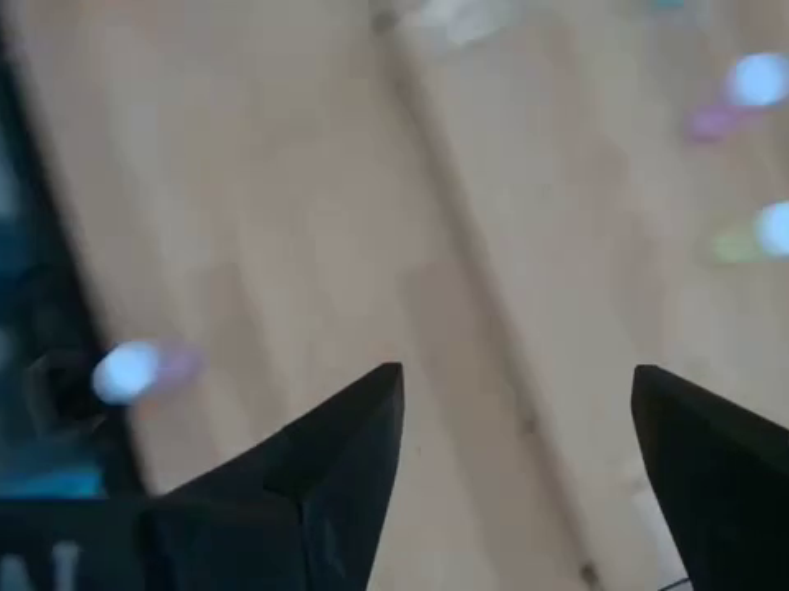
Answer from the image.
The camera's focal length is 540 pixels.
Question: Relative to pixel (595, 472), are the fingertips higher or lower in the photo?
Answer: Higher

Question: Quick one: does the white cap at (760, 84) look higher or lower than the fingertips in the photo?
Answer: Higher

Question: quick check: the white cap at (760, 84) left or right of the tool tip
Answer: Right

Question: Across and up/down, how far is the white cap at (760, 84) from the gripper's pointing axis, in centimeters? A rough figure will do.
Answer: Right 13 centimeters, up 6 centimeters

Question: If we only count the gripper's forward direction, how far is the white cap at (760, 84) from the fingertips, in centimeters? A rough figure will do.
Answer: 19 centimeters

